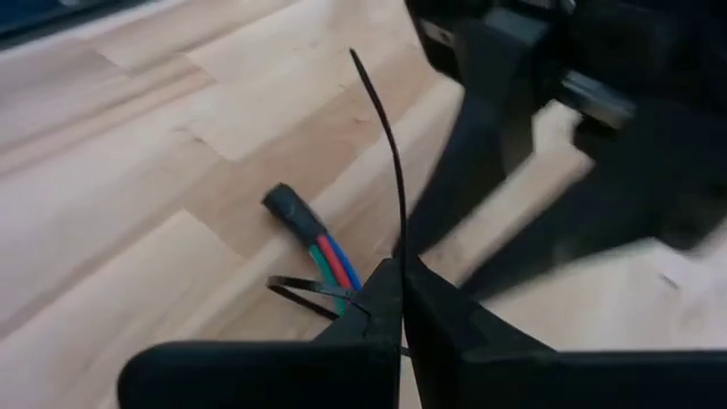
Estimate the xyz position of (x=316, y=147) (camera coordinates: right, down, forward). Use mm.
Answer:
(-31, -37, 225)

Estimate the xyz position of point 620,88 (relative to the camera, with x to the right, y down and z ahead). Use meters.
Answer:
(0.076, -0.036, 0.110)

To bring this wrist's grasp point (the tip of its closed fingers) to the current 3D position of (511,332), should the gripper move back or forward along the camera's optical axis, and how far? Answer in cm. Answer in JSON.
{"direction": "back", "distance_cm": 4.5}

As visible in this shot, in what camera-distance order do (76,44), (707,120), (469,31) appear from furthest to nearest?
(76,44) > (469,31) > (707,120)

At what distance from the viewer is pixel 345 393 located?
3.7 centimetres

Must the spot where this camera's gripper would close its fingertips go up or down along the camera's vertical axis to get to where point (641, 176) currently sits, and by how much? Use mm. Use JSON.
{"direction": "up", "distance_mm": 26}

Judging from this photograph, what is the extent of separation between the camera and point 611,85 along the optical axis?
112 mm

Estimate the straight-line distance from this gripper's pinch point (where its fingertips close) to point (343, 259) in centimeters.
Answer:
7.7

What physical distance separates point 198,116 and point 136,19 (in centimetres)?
9.1

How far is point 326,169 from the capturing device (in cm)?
21.9

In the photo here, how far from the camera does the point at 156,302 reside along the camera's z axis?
0.517 feet

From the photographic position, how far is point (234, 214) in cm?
18.9

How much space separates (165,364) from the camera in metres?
0.036

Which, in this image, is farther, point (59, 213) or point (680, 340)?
point (680, 340)

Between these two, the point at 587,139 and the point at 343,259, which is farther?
the point at 343,259

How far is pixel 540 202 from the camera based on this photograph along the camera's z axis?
25.3cm

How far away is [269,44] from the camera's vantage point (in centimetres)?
26.1

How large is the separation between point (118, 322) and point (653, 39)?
8.10 inches

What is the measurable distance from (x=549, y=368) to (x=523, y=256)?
0.234ft

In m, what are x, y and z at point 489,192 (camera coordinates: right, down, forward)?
(0.045, -0.005, 0.134)

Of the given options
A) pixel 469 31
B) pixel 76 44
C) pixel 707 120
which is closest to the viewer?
pixel 707 120

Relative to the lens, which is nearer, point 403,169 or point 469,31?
point 469,31

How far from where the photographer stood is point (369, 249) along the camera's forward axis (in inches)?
7.86

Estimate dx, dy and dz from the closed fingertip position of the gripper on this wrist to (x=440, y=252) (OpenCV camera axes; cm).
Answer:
(3.2, 0.8, 10.2)

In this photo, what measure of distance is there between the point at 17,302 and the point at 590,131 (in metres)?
0.223

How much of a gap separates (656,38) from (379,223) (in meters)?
0.144

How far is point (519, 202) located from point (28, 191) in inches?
10.61
